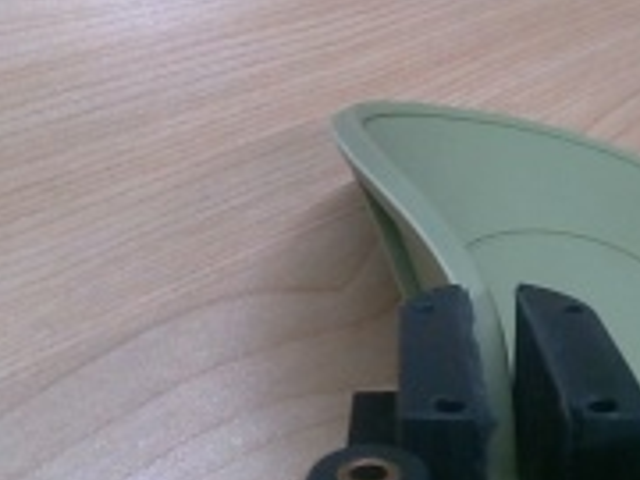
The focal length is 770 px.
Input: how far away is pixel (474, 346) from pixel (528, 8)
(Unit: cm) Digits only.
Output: 19.4
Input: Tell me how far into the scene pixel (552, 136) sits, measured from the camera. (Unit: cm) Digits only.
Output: 20.1
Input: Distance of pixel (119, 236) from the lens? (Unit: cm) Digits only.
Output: 17.6
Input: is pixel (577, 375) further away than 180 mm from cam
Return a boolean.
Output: false
